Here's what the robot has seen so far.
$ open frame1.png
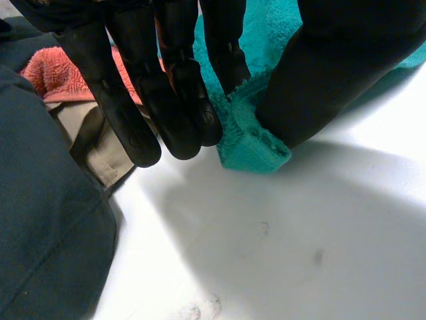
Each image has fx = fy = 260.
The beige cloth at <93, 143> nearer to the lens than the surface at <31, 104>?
no
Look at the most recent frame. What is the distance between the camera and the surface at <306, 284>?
11.1 centimeters
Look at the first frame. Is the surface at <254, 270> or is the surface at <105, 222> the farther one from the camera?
the surface at <105, 222>
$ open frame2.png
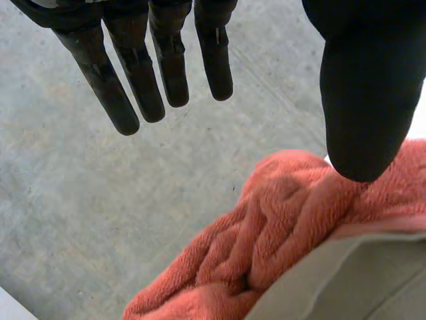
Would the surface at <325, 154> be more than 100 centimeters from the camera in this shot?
no
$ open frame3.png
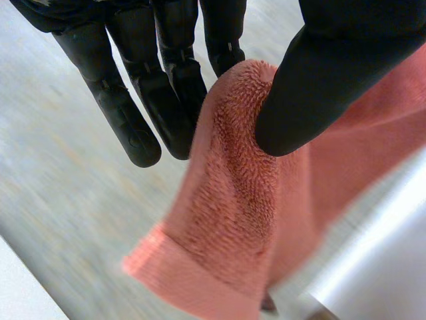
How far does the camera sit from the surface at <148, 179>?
59.4 centimeters
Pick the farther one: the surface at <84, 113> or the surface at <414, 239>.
the surface at <84, 113>
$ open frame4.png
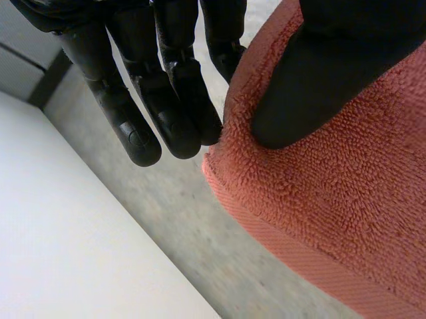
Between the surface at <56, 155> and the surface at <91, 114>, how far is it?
24.1 centimeters
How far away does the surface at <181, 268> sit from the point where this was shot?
61.8 centimeters
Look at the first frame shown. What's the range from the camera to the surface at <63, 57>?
19.2 centimeters
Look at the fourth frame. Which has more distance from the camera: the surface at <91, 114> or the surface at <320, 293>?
the surface at <91, 114>
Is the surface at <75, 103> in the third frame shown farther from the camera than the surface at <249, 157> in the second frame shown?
yes
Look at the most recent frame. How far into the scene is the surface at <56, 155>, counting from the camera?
80.3 centimeters
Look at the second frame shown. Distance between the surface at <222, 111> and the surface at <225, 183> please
14.1 centimeters
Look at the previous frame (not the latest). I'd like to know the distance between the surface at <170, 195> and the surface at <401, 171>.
53.8 centimeters
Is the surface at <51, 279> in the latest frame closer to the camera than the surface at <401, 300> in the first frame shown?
no
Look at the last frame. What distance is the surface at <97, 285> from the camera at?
42.6 centimeters
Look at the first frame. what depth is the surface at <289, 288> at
11.3 centimeters
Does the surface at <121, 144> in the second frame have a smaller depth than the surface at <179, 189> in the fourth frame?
yes
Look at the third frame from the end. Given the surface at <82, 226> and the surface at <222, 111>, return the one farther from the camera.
the surface at <222, 111>
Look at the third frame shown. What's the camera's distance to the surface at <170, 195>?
58.8 centimeters
